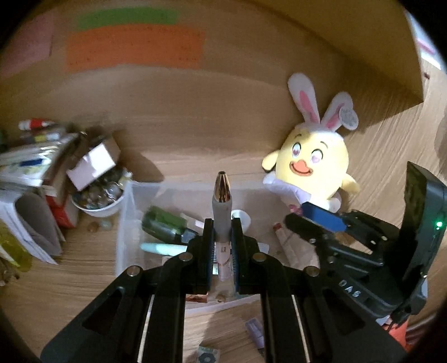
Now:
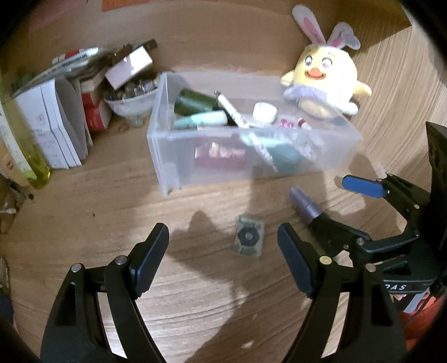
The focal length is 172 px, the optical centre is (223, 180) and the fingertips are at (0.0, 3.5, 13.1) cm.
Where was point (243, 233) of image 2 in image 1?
[202, 357]
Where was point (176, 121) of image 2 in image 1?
[143, 244]
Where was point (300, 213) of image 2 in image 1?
[254, 340]
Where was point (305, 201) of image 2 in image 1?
[258, 332]
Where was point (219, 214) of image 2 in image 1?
[184, 338]
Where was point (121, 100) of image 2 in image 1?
[86, 207]
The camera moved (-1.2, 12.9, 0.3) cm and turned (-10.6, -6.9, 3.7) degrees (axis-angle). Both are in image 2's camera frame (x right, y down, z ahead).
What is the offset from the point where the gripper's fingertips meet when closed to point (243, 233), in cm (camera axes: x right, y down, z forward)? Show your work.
Same point in image 1: (202, 357)
Lens distortion: too large to triangulate
Depth ≈ 15.5 cm
Right of the camera ≈ 1.9 cm
Down from the camera ≈ 5.0 cm
From the fingertips = (right, down, depth) - fingertips = (1.9, 5.0, 15.5) - (0.0, 3.5, 13.1) = (1.9, 1.5, 2.4) cm
Is that point where the fingertips would close? no
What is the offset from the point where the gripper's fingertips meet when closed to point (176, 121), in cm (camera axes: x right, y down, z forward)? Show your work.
Same point in image 1: (143, 244)
Lens distortion: too large to triangulate
Depth ≈ 21.9 cm
Right of the camera ≈ -6.3 cm
Down from the camera ≈ -8.1 cm
From the fingertips = (right, down, depth) - fingertips = (-6.3, -8.1, 21.9) - (0.0, 3.5, 13.1) = (-6.3, -11.6, 8.8) cm
Is that point where the fingertips would close? no
